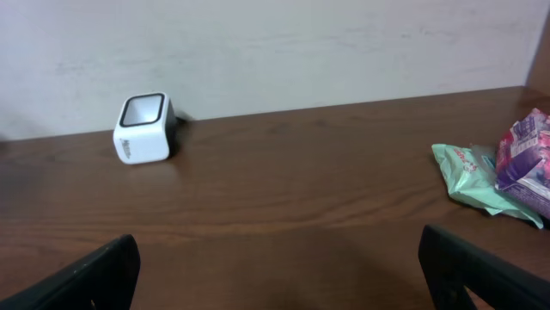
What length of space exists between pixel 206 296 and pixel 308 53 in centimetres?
45.3

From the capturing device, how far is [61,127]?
61.1 centimetres

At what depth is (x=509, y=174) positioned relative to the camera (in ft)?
0.949

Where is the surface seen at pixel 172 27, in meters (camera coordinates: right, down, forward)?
(-0.184, -0.233, 0.510)

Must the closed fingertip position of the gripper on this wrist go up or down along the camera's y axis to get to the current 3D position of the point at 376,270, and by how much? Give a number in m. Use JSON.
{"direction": "down", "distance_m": 0.077}

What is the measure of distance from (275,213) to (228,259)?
8.1 cm

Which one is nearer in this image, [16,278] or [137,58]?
[16,278]

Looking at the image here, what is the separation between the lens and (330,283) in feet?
0.847

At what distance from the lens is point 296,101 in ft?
1.949

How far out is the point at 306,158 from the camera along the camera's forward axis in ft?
1.447

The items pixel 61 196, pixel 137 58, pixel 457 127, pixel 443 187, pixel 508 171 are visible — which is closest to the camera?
pixel 508 171

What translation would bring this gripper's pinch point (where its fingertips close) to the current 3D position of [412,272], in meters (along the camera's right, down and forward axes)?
(0.132, 0.076, 0.164)

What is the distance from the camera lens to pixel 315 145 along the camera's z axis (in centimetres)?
47.2

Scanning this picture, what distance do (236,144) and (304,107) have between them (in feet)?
0.605

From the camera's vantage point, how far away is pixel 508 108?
516 mm

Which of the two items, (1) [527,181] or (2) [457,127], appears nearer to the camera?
(1) [527,181]

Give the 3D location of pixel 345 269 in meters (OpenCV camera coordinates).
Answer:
(0.071, 0.112, 0.269)

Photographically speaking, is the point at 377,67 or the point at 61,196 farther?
the point at 377,67

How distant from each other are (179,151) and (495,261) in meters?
0.494

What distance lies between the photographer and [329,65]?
21.93 inches

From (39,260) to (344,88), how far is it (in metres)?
0.559

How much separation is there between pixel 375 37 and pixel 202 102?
368 millimetres

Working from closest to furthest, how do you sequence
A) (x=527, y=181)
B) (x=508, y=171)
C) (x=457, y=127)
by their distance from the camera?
(x=527, y=181)
(x=508, y=171)
(x=457, y=127)

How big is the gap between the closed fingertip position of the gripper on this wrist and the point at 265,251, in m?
0.214

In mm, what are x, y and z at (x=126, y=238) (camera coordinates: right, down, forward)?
(-47, 27, 90)

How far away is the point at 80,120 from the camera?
1.980 feet

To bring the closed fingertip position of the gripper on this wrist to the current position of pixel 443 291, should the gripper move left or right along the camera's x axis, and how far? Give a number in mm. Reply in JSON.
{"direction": "right", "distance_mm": 52}
